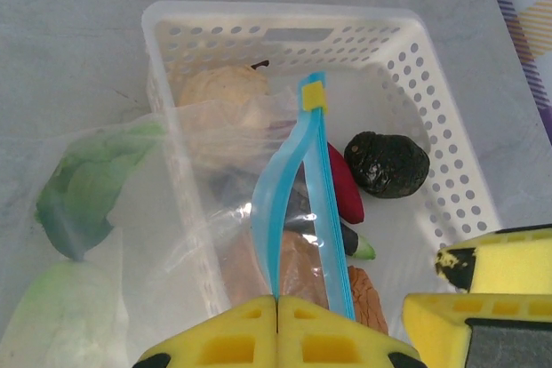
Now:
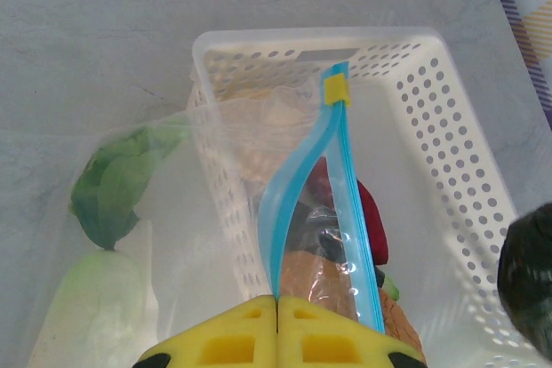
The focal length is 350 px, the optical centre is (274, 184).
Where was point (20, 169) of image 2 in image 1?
out of view
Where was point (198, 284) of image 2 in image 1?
[171, 295]
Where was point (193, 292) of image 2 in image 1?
[165, 304]
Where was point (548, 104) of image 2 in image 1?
[543, 102]
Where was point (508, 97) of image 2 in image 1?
[502, 96]
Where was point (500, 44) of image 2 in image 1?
[494, 42]
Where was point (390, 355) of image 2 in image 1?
on the gripper
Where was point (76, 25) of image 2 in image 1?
[42, 23]
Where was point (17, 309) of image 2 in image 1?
out of view
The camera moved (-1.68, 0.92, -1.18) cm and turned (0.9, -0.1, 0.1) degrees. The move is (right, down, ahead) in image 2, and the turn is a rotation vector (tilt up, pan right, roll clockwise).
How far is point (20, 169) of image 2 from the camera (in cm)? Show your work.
Same point in image 1: out of view, so can't triangulate
Depth by eye ≈ 23.5 cm
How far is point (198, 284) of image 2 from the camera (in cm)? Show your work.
Same point in image 1: (171, 295)
Lens distortion: small
Corrected for the turn = (171, 295) rotated by (-0.9, 0.1, -0.1) degrees = (171, 301)
Shift in x = 171 - 198 = -27 px
Pixels from centre = 171 - 274 = -103 px
Depth = (focal length * move right - pixels from centre * move ahead) / shift = (350 * (-1.68) - (-103) * (-1.18)) / (-27) = (-588 - 121.54) / (-27) = -709.54 / (-27) = 26.3 cm
